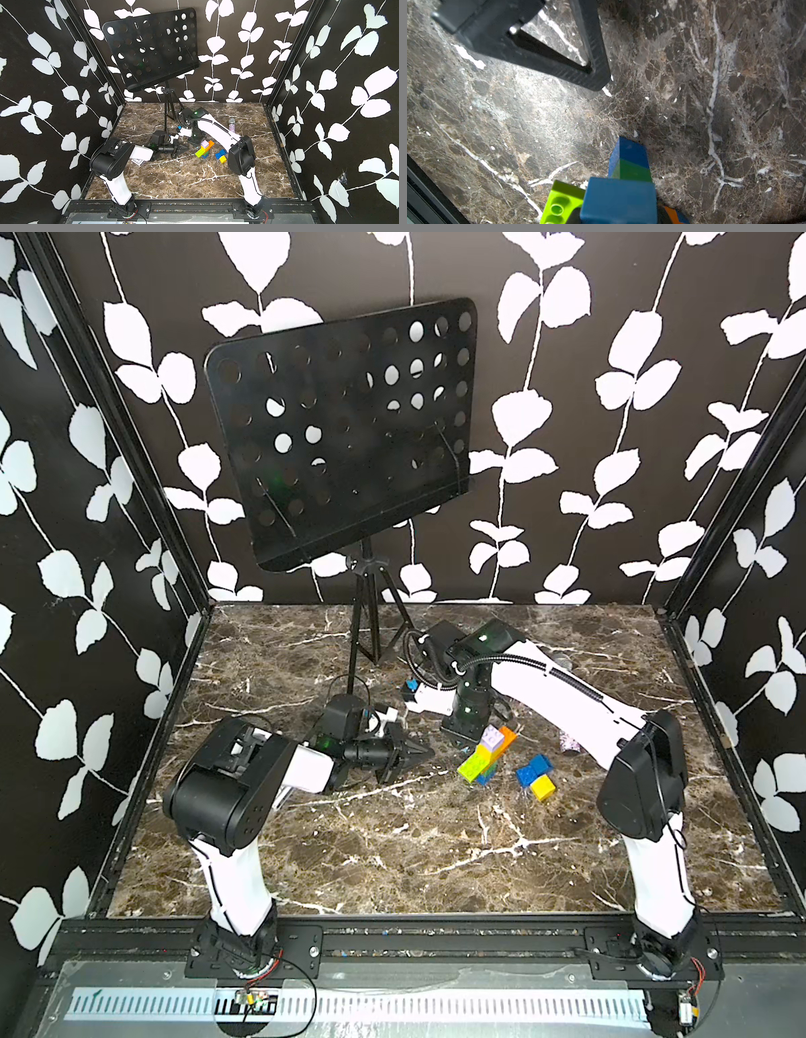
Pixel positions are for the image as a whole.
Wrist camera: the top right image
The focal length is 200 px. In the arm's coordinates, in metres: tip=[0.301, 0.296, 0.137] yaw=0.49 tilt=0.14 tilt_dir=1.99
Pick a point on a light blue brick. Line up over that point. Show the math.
Light blue brick: pixel (619, 215)
Going straight down, the gripper lands at: (616, 216)
Gap right in the image ≈ 0.000 m
Gap up in the image ≈ 0.013 m
Image right, in the arm's axes = (cos(yaw), sin(yaw)) = (cos(0.49), sin(0.49)) = (0.882, 0.471)
Image up, in the arm's axes = (-sin(yaw), cos(yaw)) = (-0.471, 0.882)
Move = gap right · image right + gap up · image up = 0.000 · (0.882, 0.471) + 0.013 · (-0.471, 0.882) = (-0.006, 0.011) m
New position = tip + move = (0.301, 0.296) + (-0.006, 0.011) = (0.295, 0.307) m
Length of the move = √((-0.006)² + 0.011²) = 0.013 m
Lined up already (within 0.02 m)? 0.013 < 0.02, so yes
